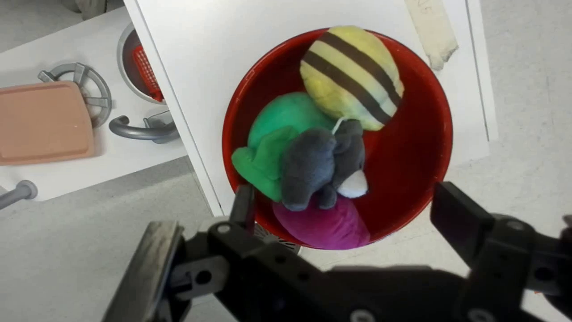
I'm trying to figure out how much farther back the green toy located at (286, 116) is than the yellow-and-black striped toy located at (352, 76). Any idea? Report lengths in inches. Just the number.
1.9

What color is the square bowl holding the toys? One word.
Red (it's round)

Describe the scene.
A round red bowl holding several soft toys, including yellow striped, green, gray and magenta ones, sits on a white surface. To the left is what looks like a toy kitchen with a gray faucet, a burner grate and a pinkish-tan board. Black gripper parts are visible along the bottom of the view.

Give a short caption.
Plush toys in a bowl

